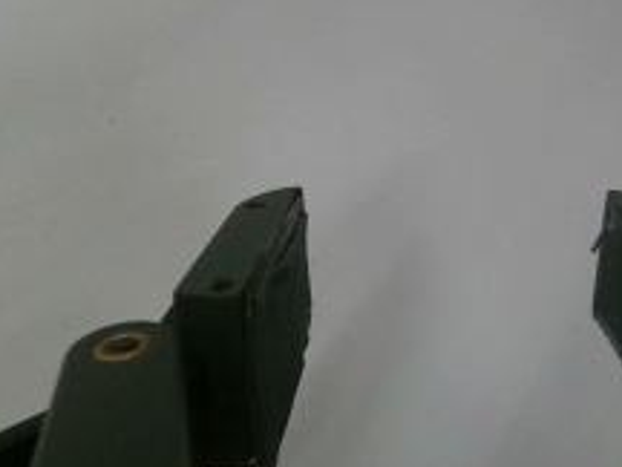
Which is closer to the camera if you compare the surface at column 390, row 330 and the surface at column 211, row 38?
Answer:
surface at column 390, row 330
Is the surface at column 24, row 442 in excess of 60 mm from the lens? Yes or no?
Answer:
yes
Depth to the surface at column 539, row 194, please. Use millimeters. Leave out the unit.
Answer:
171
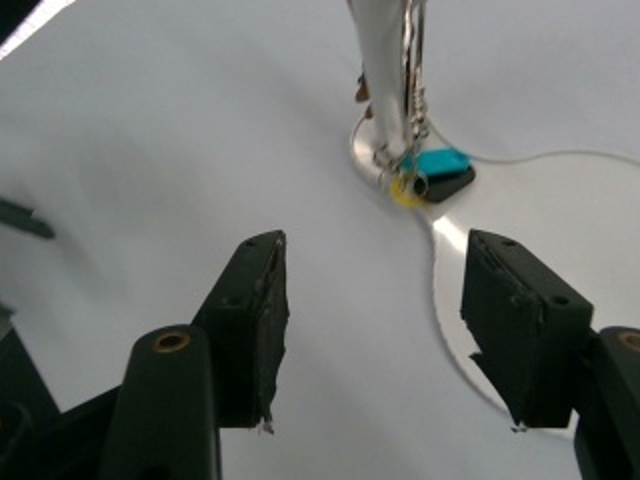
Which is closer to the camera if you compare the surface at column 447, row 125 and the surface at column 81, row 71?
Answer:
surface at column 447, row 125
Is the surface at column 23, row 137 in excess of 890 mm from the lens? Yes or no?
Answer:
no
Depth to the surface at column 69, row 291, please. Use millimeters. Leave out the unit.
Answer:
336
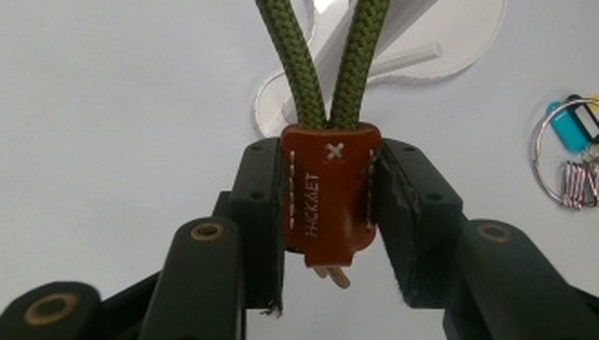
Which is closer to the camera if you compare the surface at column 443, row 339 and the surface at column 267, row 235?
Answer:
surface at column 267, row 235
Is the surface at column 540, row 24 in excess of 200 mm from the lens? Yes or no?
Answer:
yes
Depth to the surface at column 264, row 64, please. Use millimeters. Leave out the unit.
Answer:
278
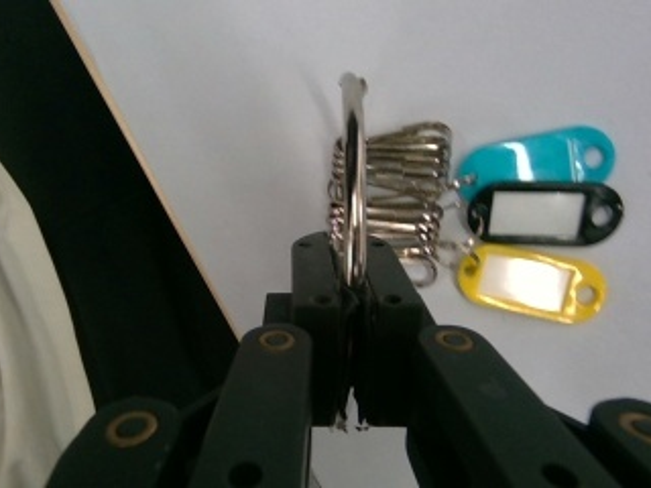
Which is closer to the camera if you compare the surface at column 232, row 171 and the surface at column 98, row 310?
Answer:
surface at column 232, row 171
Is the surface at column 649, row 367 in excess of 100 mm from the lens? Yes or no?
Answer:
yes
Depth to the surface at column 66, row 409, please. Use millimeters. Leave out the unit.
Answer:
274
